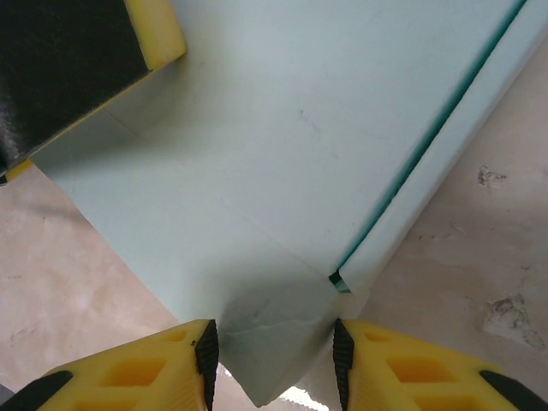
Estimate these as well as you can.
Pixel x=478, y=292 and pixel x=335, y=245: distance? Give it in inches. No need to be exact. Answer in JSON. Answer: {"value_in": 2}
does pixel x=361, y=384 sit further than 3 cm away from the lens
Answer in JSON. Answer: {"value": true}
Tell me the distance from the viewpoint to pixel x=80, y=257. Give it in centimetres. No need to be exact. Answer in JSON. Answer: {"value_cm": 18}
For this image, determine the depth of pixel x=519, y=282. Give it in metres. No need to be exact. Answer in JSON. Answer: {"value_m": 0.10}
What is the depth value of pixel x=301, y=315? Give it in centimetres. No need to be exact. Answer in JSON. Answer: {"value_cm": 9}
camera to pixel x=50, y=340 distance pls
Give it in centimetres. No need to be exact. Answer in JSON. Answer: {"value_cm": 18}
